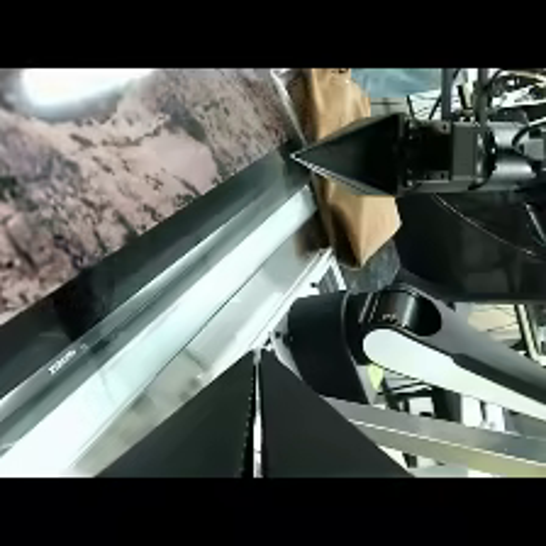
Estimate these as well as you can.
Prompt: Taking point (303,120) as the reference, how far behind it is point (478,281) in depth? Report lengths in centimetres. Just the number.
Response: 66.8

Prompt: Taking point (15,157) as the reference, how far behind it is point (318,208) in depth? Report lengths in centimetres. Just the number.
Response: 46.0

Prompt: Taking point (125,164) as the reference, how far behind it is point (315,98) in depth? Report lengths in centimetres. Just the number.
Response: 35.5

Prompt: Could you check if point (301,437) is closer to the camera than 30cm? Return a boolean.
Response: true

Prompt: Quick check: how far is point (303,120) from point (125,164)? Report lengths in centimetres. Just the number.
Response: 42.0

